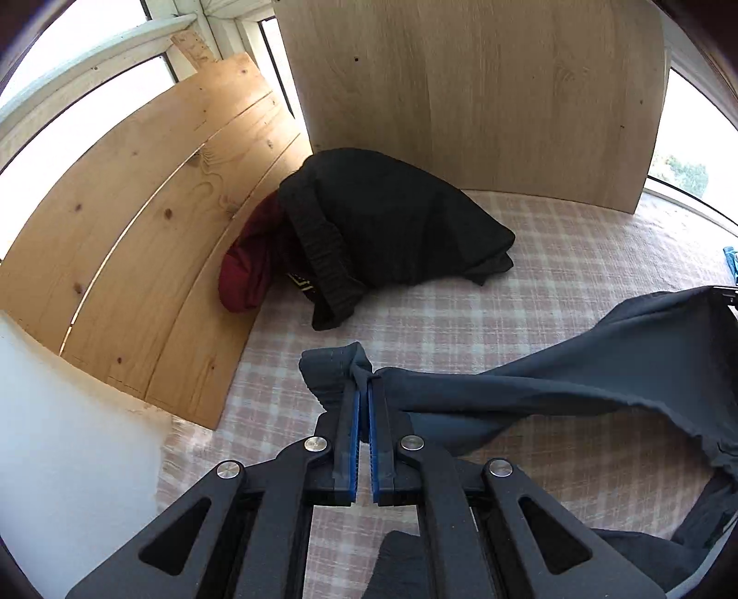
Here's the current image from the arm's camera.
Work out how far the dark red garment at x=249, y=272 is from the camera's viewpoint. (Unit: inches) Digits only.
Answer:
9.5
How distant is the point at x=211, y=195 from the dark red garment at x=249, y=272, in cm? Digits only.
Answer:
10.5
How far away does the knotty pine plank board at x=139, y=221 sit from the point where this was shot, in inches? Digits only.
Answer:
7.1
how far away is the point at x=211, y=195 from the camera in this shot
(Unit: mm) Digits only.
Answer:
251
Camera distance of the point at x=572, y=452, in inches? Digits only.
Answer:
6.6
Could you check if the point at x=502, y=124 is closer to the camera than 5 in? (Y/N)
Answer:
N
